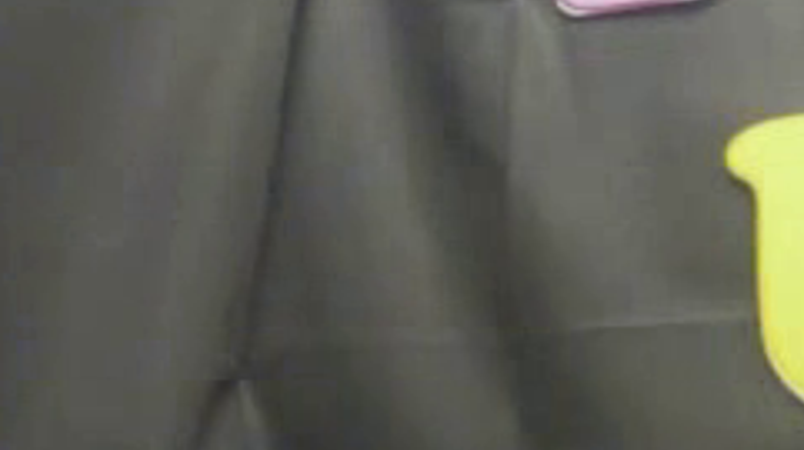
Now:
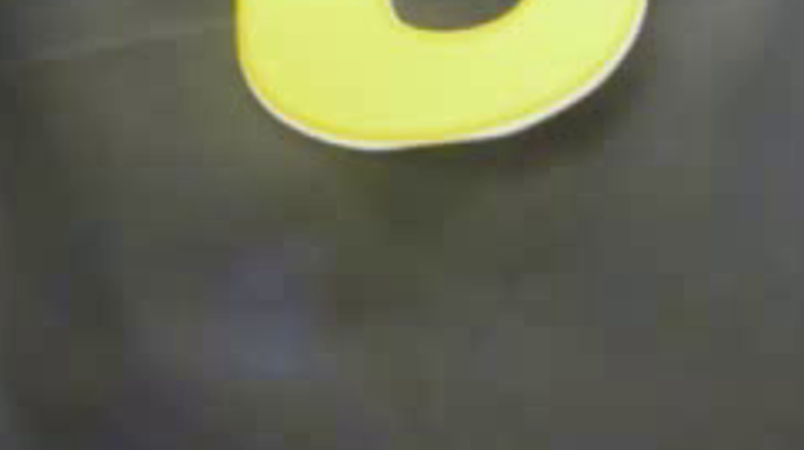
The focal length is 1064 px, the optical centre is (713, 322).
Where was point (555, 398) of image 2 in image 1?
out of view
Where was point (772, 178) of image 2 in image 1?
out of view
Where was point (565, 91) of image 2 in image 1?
out of view
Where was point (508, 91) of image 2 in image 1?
out of view
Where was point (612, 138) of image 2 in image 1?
out of view
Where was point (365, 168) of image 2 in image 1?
out of view
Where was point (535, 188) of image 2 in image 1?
out of view
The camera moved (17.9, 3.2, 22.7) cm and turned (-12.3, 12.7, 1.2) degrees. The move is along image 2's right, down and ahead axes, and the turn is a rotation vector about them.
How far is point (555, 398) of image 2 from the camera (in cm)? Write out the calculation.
Match in image 1: out of view, so can't triangulate
Depth by eye: about 71.8 cm
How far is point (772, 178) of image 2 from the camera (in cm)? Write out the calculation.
Match in image 1: out of view, so can't triangulate
Depth by eye: about 71.0 cm
